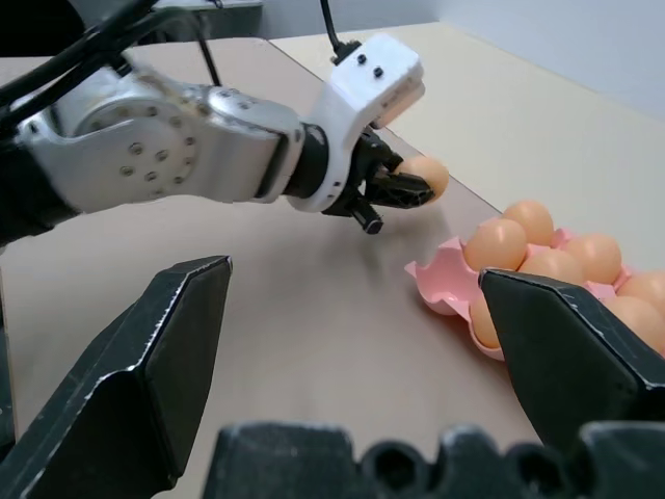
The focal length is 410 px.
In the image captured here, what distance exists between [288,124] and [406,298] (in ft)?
0.487

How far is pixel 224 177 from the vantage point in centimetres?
23.2

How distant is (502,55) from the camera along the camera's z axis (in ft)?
2.467

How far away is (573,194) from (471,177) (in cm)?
10.4

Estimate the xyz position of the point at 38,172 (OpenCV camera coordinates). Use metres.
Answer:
(-0.128, -0.034, 0.181)

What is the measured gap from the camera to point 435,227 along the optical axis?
1.184 ft

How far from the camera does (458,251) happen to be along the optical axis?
296mm

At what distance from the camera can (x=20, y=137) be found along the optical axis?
0.568ft

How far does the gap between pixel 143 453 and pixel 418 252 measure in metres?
0.292

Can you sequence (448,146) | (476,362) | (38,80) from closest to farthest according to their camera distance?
(38,80) → (476,362) → (448,146)

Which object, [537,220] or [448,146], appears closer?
[537,220]

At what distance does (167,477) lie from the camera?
6.6 centimetres

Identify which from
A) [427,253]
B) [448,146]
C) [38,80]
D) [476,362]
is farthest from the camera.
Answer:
[448,146]

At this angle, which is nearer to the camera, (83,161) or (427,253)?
(83,161)

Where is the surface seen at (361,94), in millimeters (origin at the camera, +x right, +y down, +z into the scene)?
(20, -92, 247)

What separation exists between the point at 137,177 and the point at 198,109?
0.146ft

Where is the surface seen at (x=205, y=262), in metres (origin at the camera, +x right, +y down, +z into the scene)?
(-0.027, 0.003, 0.090)

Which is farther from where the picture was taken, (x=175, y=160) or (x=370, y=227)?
(x=370, y=227)

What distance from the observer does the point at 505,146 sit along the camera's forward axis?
1.590 ft

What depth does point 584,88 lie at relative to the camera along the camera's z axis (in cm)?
63.3

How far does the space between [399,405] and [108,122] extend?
210 mm

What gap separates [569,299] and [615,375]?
0.60 inches

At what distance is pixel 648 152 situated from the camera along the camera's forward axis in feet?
1.655
